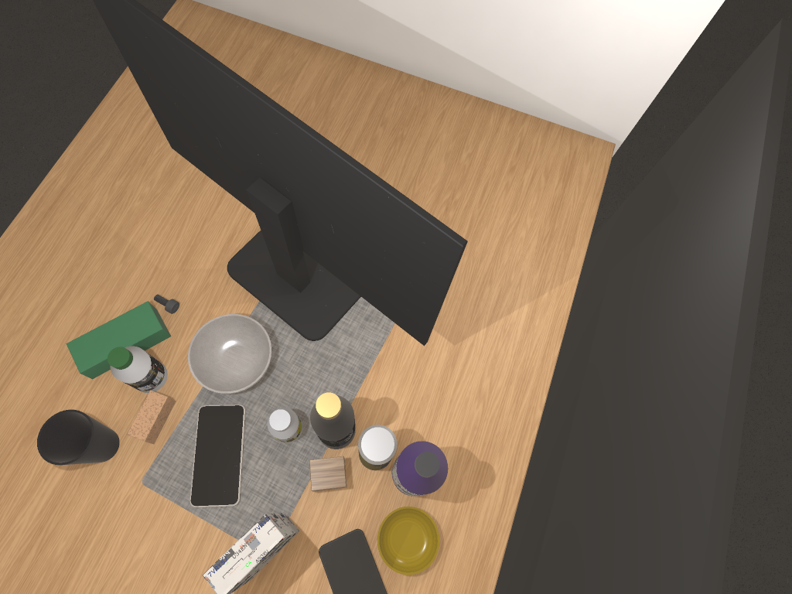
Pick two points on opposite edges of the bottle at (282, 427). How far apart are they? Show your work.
Physical size ≈ 4.3 cm
Edge pixels: (274, 436), (296, 414)
Apparent size = √((296 - 274)² + (436 - 414)²) = 31 px
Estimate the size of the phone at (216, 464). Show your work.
Physical size ≈ 15.0 cm
Edge pixels: (214, 506), (221, 404)
Apparent size = √((221 - 214)² + (506 - 404)²) = 102 px
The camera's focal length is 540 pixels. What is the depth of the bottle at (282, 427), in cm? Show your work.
Distance = focal length · physical size / apparent size = 540 · 4.3 / 31 = 74.9 cm
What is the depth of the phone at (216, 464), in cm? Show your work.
Distance = focal length · physical size / apparent size = 540 · 15.0 / 102 = 79.4 cm
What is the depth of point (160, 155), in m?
1.03
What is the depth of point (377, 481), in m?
0.84
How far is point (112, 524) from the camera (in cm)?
79.6
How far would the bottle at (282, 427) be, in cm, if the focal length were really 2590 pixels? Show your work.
Distance = focal length · physical size / apparent size = 2590 · 4.3 / 31 = 359.3 cm
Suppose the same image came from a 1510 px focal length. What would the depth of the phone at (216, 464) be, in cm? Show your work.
Distance = focal length · physical size / apparent size = 1510 · 15.0 / 102 = 222.1 cm
